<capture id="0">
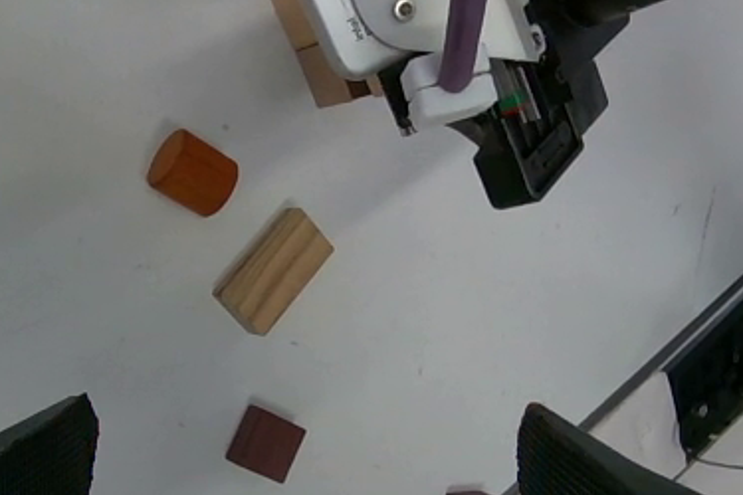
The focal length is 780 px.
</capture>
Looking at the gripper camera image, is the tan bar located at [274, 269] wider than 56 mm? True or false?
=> false
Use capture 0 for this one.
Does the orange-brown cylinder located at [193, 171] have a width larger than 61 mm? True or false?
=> false
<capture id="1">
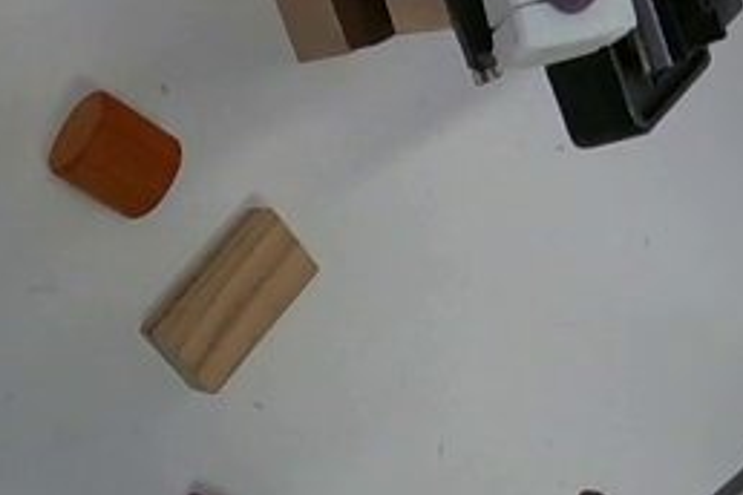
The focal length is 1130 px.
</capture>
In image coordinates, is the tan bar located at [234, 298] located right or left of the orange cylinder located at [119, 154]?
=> right
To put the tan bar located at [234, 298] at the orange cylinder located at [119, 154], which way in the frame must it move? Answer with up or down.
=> up
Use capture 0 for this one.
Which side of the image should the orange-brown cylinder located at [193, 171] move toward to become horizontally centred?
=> right
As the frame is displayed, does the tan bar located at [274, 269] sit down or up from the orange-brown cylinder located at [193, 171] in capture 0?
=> down
